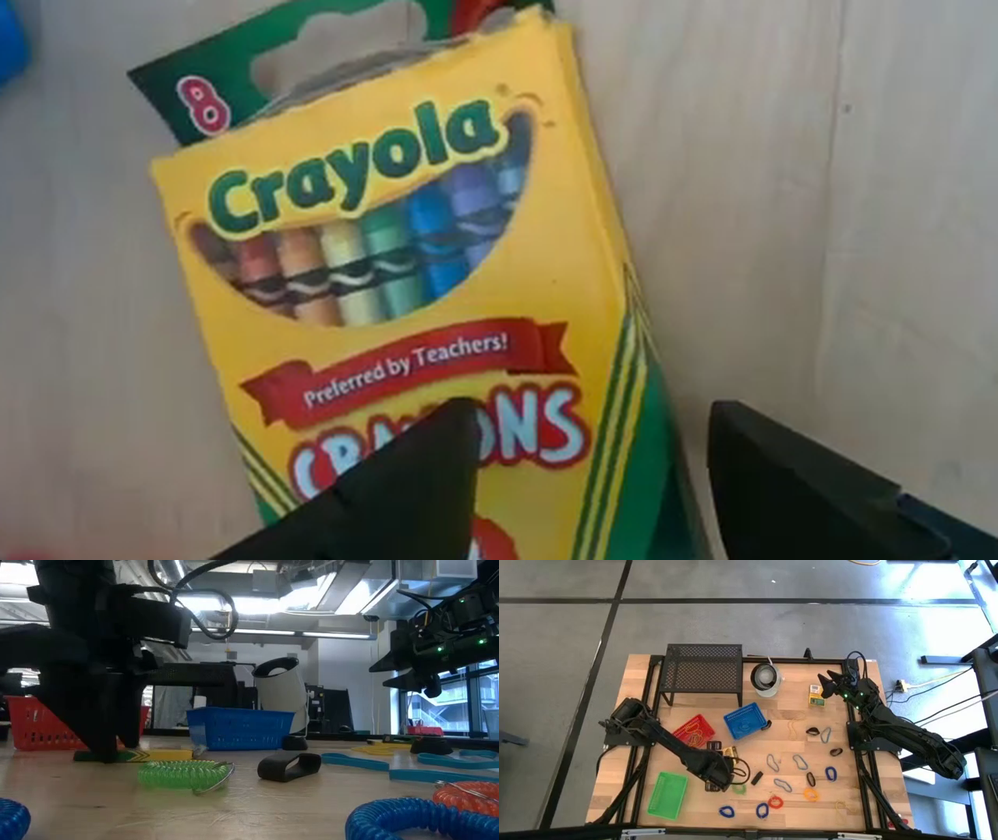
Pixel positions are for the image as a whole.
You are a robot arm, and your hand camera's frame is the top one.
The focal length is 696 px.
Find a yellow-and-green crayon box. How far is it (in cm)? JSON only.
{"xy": [414, 328], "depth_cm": 10.6}
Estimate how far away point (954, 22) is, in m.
0.091
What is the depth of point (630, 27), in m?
0.100
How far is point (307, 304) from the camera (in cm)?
11.0
